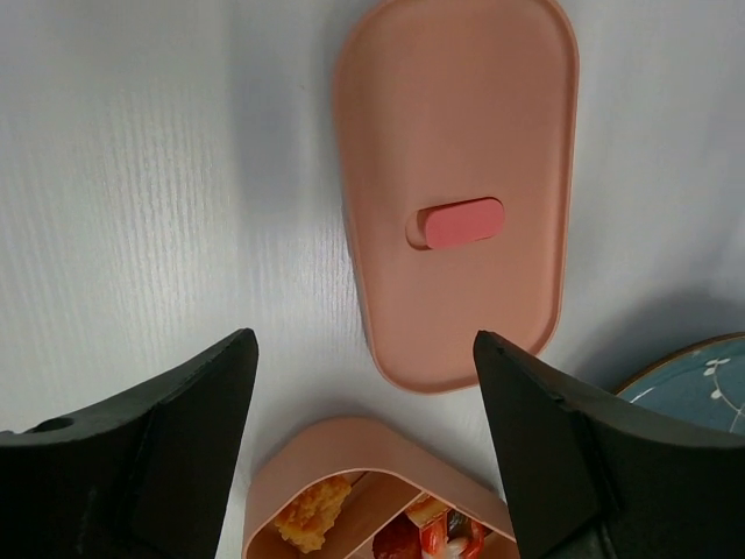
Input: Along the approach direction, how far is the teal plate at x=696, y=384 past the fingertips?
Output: 57 millimetres.
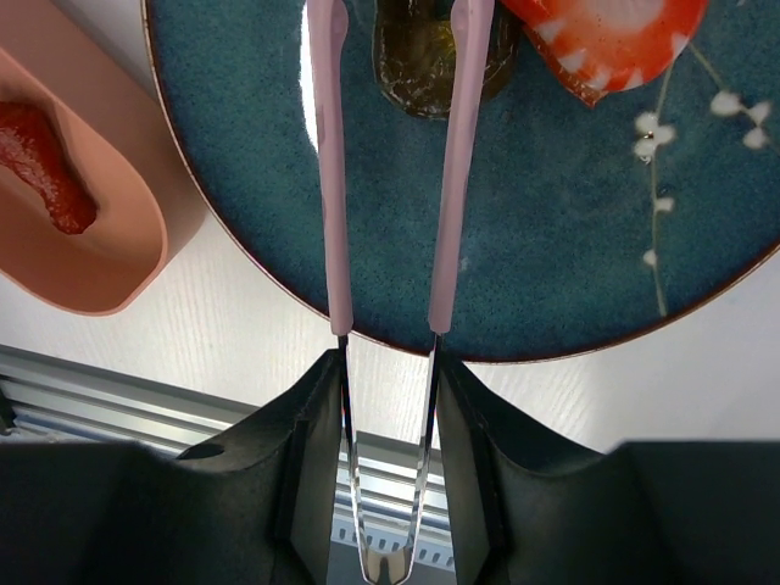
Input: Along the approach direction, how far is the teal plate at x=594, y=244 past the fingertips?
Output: 50 millimetres.
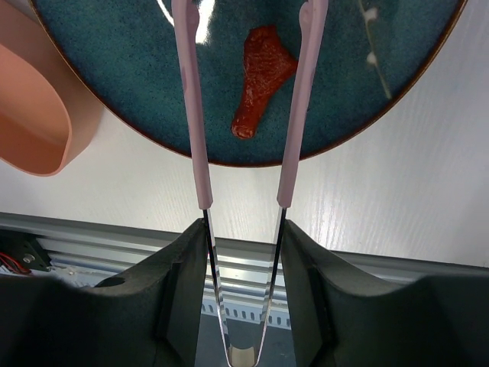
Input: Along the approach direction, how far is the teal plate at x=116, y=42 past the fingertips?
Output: 100 millimetres.
